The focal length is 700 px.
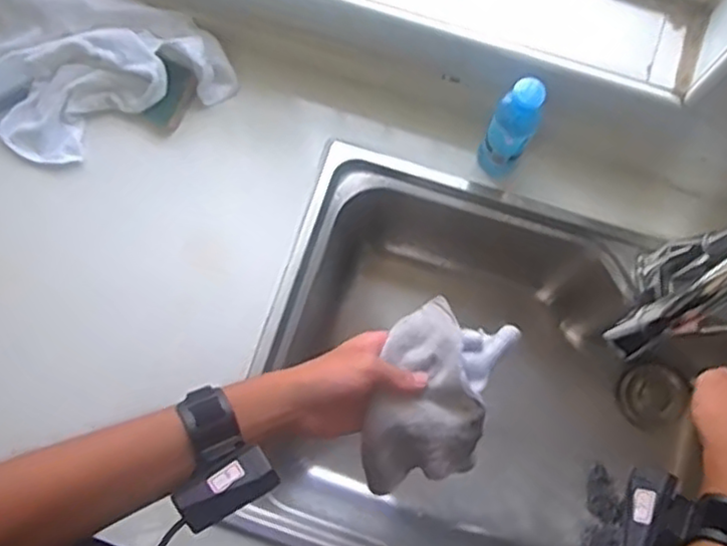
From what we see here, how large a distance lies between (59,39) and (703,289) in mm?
740

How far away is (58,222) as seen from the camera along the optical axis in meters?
0.869

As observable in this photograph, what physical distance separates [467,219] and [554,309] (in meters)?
0.196

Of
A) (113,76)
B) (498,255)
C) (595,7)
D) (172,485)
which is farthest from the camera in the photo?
(498,255)

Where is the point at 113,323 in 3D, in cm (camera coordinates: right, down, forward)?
(-32.3, 6.6, 90.2)

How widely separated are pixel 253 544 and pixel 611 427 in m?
0.528

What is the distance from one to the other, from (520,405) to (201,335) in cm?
49.7

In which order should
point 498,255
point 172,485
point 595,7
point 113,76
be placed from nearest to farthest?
1. point 172,485
2. point 595,7
3. point 113,76
4. point 498,255

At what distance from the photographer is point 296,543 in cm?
77.1

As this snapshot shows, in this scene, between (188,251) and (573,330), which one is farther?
(573,330)

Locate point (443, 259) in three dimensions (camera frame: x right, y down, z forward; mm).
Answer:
(118, -20, 1029)

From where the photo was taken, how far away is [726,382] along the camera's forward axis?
55.9cm

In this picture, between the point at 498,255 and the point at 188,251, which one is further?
the point at 498,255

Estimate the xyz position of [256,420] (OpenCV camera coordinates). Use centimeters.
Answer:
(-8.0, 11.0, 52.4)

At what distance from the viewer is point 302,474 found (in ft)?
2.959

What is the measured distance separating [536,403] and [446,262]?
25.9 centimetres

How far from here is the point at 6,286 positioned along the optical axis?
86.9 centimetres

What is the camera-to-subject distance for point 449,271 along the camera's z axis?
3.399ft

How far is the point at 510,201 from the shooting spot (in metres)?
0.853

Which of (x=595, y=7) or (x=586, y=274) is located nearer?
(x=595, y=7)

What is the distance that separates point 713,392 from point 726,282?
0.574ft

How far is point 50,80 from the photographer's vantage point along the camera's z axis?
82.2 cm

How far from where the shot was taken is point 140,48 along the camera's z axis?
2.628 feet
